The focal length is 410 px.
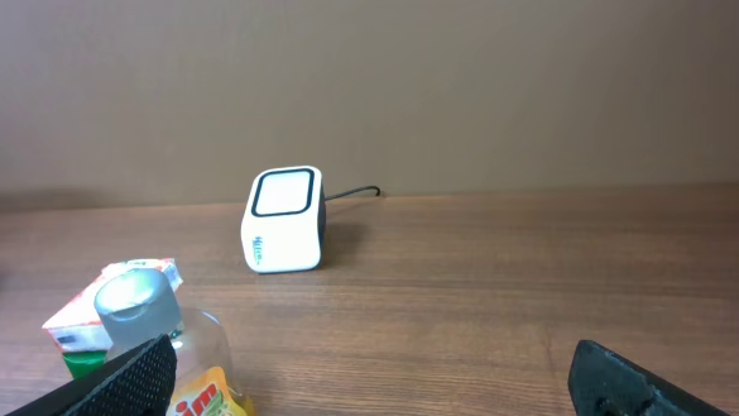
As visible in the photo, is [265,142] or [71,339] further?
[265,142]

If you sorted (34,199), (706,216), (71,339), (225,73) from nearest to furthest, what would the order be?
1. (71,339)
2. (706,216)
3. (225,73)
4. (34,199)

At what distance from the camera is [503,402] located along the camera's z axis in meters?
0.290

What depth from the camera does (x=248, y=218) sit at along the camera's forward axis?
0.476 metres

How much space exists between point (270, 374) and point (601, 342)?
10.71 inches

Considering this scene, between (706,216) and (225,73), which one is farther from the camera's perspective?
(225,73)

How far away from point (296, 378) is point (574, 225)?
36.7cm

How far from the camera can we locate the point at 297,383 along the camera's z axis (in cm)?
32.8

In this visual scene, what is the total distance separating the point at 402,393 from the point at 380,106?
1.289 feet

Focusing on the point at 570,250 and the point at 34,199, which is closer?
the point at 570,250

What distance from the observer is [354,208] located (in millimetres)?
615

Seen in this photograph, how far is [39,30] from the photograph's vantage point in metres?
0.614

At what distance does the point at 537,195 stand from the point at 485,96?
0.159 metres

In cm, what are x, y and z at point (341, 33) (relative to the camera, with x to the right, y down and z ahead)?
(-3.7, -23.2, 54.4)

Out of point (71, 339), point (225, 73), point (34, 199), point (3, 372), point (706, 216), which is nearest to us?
point (71, 339)

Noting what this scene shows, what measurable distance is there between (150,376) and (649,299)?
0.411 metres

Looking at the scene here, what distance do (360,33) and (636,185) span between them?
435mm

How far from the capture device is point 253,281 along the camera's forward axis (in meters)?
0.470

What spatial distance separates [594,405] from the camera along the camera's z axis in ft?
0.278

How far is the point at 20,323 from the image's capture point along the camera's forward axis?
450 mm

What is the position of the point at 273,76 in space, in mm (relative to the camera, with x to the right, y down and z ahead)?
(-137, -188, 586)

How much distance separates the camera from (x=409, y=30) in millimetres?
527

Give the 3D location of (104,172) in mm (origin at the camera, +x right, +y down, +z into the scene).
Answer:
(-465, -62, 717)
